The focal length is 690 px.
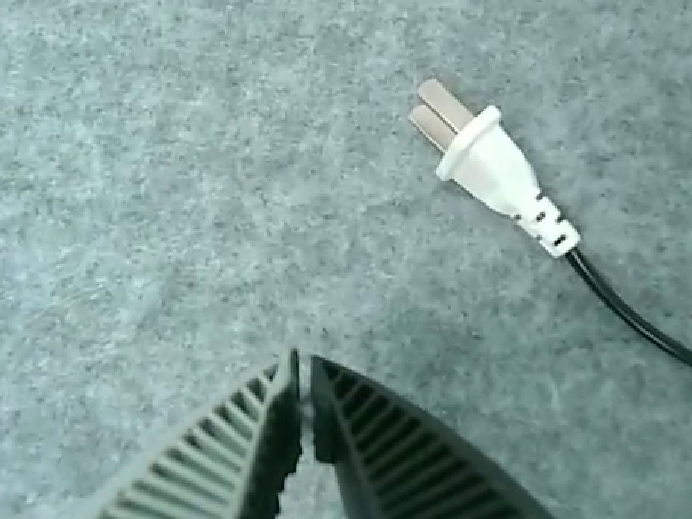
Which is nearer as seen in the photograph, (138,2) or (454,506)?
(454,506)

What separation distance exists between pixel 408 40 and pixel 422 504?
12.4cm

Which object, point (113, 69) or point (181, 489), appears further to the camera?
point (113, 69)

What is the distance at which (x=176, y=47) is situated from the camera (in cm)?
18.2

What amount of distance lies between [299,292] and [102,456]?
5.7 centimetres

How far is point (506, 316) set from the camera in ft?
0.52

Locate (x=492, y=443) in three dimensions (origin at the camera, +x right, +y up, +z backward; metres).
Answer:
(0.032, -0.040, -0.151)

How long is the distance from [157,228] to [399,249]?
60 mm

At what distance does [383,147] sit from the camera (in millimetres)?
170

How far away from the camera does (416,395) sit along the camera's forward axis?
155 mm

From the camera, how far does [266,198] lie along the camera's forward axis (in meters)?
0.17

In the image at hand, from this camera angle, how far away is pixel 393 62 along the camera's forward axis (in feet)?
0.58

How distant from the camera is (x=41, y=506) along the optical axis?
15.8 cm

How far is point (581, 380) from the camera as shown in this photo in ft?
0.50

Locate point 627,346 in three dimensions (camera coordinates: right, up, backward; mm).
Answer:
(63, -19, -154)

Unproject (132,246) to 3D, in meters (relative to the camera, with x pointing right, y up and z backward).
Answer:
(-0.052, 0.003, -0.169)

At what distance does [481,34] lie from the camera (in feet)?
0.57

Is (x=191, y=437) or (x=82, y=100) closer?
(x=191, y=437)

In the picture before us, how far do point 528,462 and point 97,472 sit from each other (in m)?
0.10
